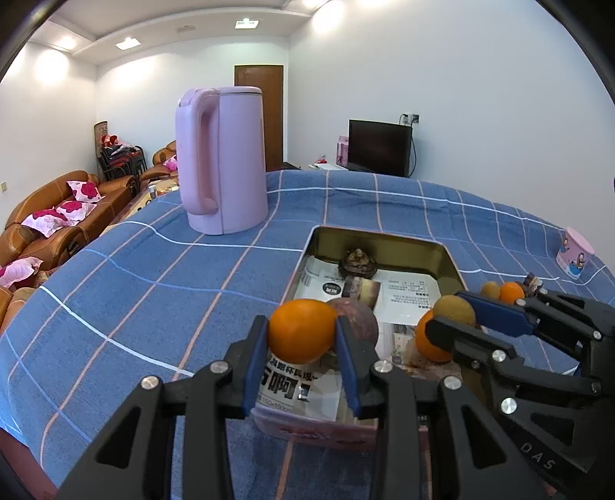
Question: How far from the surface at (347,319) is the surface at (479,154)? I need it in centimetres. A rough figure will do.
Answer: 148cm.

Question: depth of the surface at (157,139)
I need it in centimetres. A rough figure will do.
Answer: 299cm.

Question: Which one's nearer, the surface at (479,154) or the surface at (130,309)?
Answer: The surface at (130,309).

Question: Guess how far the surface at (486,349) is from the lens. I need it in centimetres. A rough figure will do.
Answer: 8cm.

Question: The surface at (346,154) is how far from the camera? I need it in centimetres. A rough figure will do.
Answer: 212cm.

